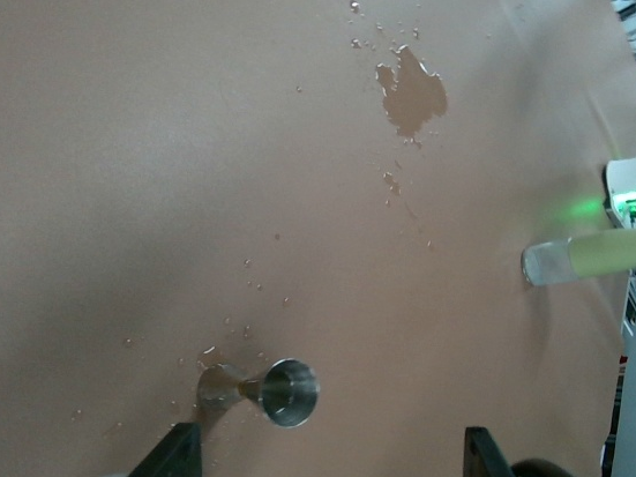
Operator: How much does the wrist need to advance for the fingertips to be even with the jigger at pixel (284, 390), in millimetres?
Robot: around 152 mm
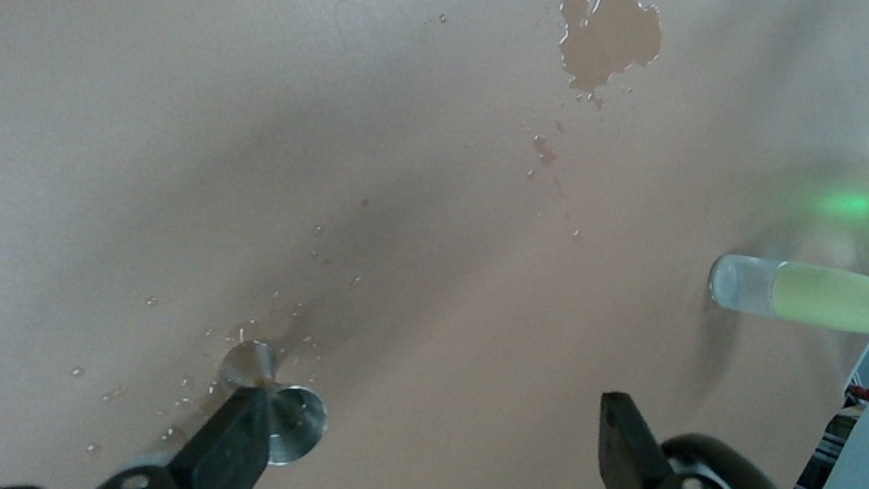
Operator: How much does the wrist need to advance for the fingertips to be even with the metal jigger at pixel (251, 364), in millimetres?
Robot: around 261 mm
